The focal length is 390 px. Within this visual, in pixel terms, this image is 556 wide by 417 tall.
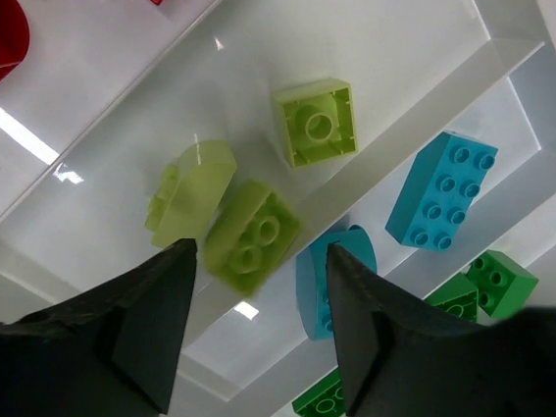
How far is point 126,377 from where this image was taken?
0.082 m

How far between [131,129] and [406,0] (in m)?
0.138

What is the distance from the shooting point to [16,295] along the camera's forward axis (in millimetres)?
185

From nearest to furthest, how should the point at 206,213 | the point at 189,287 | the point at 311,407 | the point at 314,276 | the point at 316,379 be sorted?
the point at 189,287 < the point at 206,213 < the point at 314,276 < the point at 316,379 < the point at 311,407

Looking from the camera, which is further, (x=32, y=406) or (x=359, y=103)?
(x=359, y=103)

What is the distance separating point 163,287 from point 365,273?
0.057 meters

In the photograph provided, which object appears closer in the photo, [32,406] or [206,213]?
[32,406]

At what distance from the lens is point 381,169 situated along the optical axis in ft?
0.599

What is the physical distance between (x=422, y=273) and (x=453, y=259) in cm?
1.9

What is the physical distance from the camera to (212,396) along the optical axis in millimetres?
254

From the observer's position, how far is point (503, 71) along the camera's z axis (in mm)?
171

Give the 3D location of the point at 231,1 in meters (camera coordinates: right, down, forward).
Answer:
(-0.019, -0.086, 0.159)

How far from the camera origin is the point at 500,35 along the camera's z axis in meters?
0.183

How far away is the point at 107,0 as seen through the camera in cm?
15.1

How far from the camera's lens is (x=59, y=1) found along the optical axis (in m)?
0.147

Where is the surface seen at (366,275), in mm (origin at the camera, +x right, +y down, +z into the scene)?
(24, 18, 107)

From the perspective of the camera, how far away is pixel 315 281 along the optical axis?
0.187 meters

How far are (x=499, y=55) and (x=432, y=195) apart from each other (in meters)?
0.072

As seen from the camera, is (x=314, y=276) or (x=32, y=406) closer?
(x=32, y=406)

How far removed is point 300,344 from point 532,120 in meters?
0.192

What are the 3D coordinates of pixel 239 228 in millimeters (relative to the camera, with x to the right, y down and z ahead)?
(-17, 9, 170)

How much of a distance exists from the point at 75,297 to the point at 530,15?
0.200 m

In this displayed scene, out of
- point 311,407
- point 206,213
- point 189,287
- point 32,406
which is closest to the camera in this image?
point 32,406
